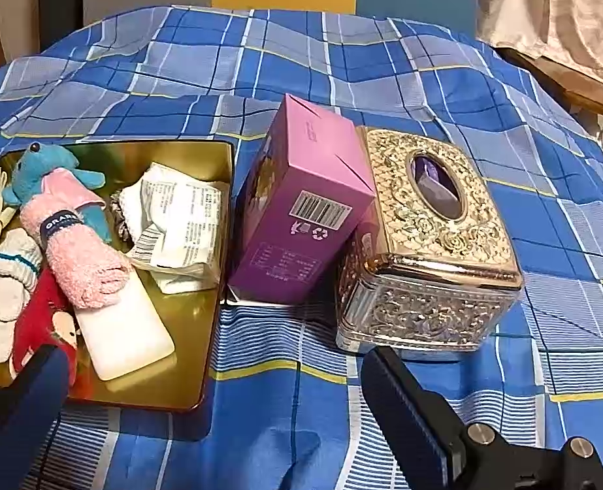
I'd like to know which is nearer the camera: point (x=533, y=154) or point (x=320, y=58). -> point (x=533, y=154)
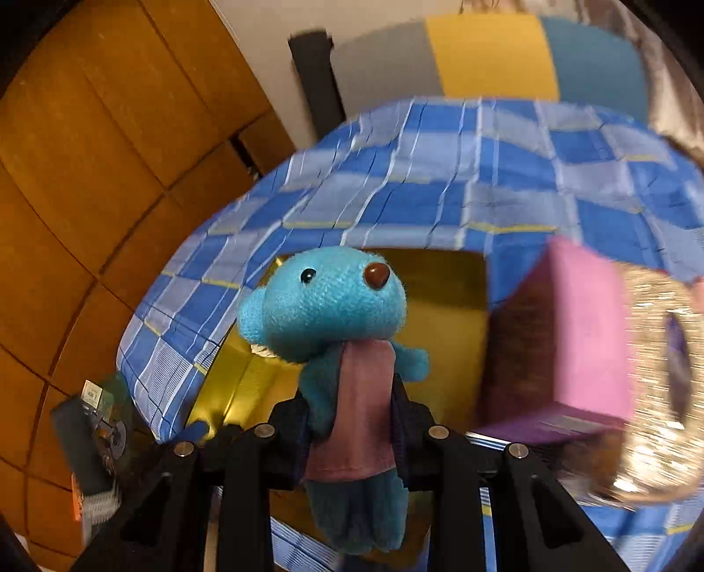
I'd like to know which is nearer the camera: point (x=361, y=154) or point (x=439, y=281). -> point (x=439, y=281)
